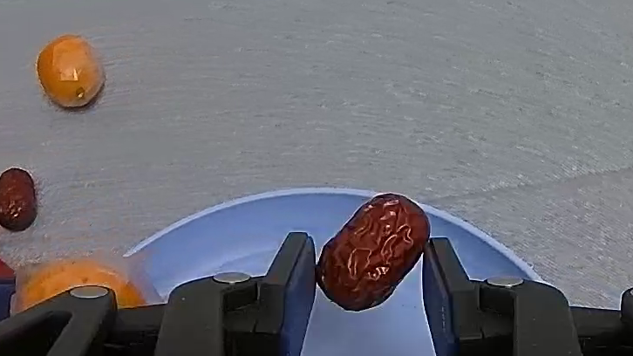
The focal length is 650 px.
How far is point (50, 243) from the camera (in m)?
0.27
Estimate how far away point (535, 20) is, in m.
0.33
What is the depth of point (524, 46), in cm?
31.7
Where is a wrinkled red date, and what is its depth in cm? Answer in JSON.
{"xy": [373, 252], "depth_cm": 14.5}
